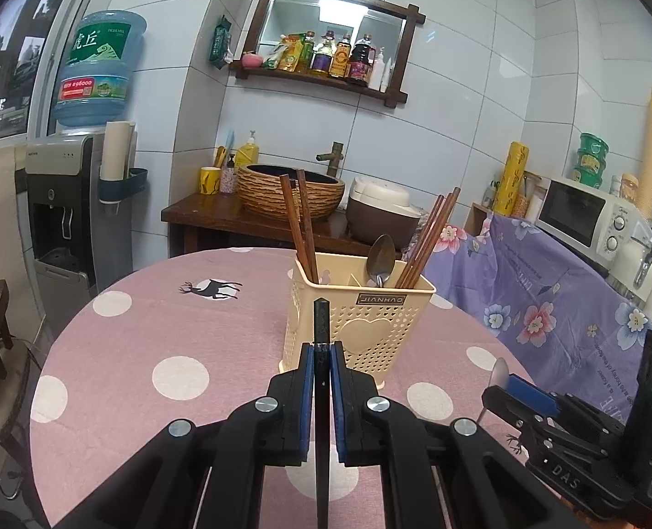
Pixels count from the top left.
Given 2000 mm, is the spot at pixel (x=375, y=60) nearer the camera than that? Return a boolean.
True

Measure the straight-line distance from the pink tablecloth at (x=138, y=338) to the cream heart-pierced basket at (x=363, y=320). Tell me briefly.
That's roughly 293 mm.

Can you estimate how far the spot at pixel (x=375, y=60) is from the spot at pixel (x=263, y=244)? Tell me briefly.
About 890 mm, straight-line.

